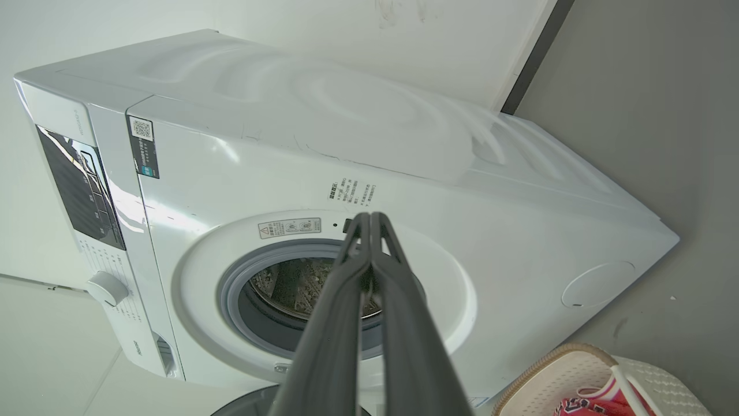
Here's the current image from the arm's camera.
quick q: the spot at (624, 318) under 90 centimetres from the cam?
Yes
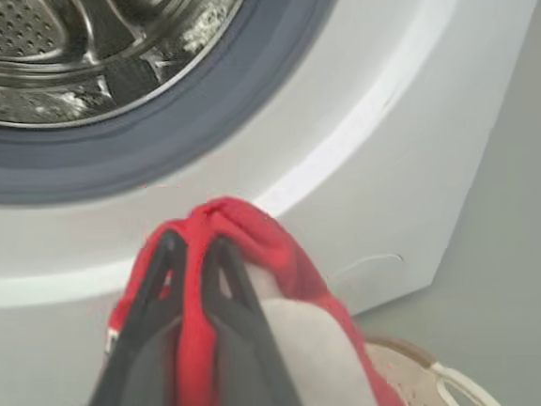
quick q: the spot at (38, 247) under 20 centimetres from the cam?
No
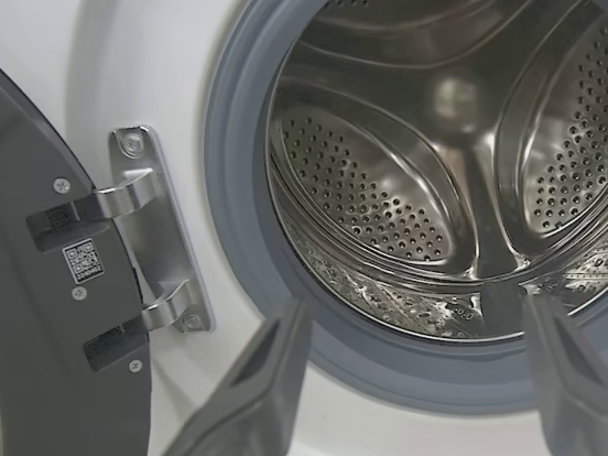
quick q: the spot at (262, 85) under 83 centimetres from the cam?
Yes
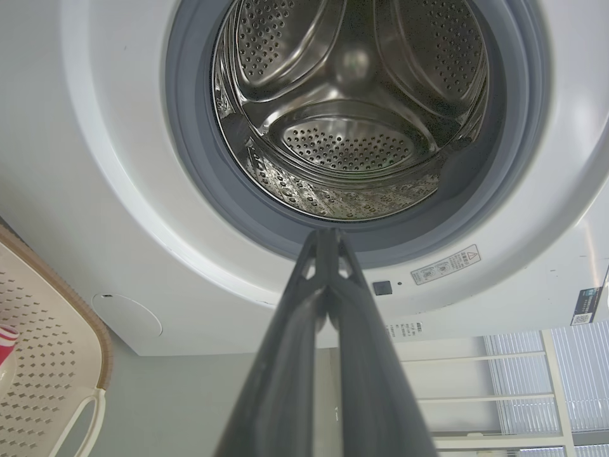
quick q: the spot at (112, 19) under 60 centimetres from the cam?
Yes
